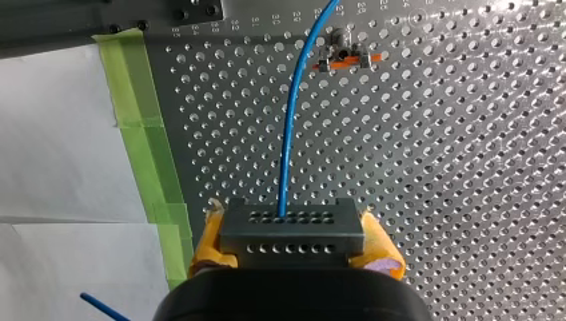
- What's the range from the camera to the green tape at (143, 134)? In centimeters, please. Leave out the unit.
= 44.2
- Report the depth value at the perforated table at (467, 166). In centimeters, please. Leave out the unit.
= 42.1
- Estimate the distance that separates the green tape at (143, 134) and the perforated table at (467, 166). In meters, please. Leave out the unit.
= 0.348
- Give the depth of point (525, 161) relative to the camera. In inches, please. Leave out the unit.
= 16.1
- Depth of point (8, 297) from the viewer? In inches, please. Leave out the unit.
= 22.8
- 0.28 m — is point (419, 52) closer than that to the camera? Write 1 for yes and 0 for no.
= 0
